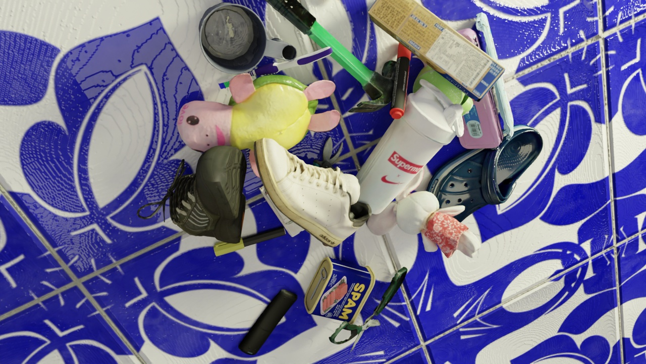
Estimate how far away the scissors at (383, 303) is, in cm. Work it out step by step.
Edges: (331, 342), (407, 270)
Physical size across the line of sight ≈ 19.9 cm
Apparent size = √((407 - 331)² + (342 - 270)²) = 105 px
Focal length ≈ 460 px
Distance = focal length · physical size / apparent size = 460 · 19.9 / 105 = 87.2 cm
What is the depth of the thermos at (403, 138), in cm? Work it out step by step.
Edges: (450, 100), (370, 212)
Physical size across the line of sight ≈ 22.0 cm
Apparent size = √((450 - 370)² + (212 - 100)²) = 138 px
Distance = focal length · physical size / apparent size = 460 · 22.0 / 138 = 73.3 cm
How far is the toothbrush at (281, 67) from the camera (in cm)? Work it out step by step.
Edges: (219, 84), (332, 50)
Physical size across the line of sight ≈ 16.5 cm
Apparent size = √((332 - 219)² + (84 - 50)²) = 118 px
Distance = focal length · physical size / apparent size = 460 · 16.5 / 118 = 64.3 cm
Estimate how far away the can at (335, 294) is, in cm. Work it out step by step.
Edges: (309, 284), (368, 297)
Physical size across the line of sight ≈ 11.3 cm
Apparent size = √((368 - 309)² + (297 - 284)²) = 60 px
Distance = focal length · physical size / apparent size = 460 · 11.3 / 60 = 86.6 cm
